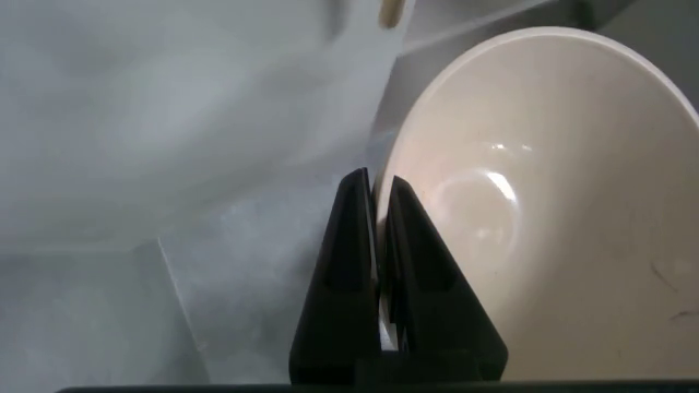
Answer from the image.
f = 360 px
Check whether the distance from the camera to the spot at x=671, y=47 is below 30 centimetres. (Y/N) N.
If I'm looking through this camera, how far away is the spot at x=21, y=20 in centimetres? 12.6 centimetres.
Could you estimate how far the spot at x=196, y=192 is from the camera in centimetres? 45.6 centimetres.
